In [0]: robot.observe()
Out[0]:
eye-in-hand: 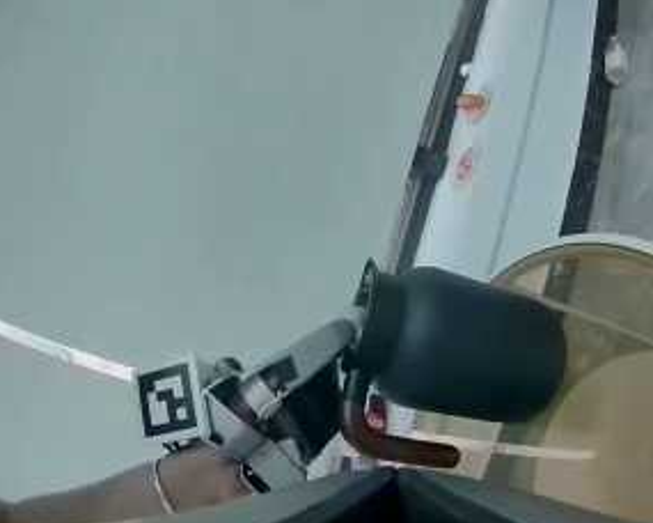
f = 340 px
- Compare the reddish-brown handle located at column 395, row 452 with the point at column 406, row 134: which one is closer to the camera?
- The reddish-brown handle located at column 395, row 452.
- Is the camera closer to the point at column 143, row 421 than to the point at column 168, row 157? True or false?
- True.
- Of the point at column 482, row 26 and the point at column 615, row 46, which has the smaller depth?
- The point at column 615, row 46.
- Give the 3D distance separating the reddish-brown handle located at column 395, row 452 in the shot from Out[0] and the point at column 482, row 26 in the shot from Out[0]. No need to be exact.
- Approx. 1372 millimeters.
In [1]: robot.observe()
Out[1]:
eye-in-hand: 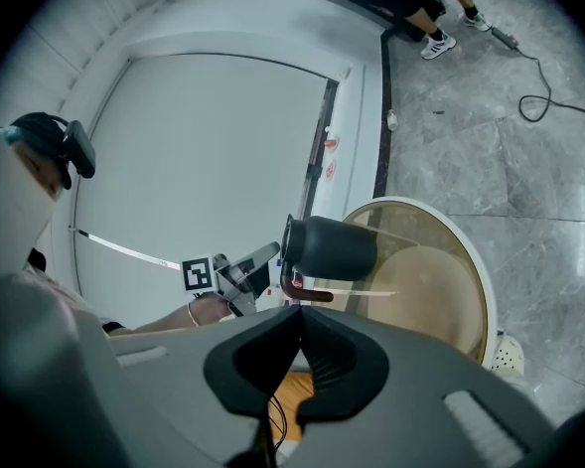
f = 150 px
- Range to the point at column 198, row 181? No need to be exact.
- Approx. 853 millimeters.
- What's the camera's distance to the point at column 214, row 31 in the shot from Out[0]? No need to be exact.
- Approx. 967 millimeters.
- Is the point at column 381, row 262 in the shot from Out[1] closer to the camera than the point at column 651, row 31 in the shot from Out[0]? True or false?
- True.
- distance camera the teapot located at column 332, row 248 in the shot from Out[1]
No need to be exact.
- Approx. 275 millimeters.
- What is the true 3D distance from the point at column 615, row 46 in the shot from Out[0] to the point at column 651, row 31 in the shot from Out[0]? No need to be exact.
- Approx. 124 millimeters.
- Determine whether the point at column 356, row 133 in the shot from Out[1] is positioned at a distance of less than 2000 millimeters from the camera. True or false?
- True.
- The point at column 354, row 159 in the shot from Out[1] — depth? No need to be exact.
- Approx. 792 millimeters.
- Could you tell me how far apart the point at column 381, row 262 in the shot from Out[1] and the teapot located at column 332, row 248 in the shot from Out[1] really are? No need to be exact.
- Approx. 122 millimeters.
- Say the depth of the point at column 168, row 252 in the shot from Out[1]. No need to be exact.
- Approx. 861 millimeters.
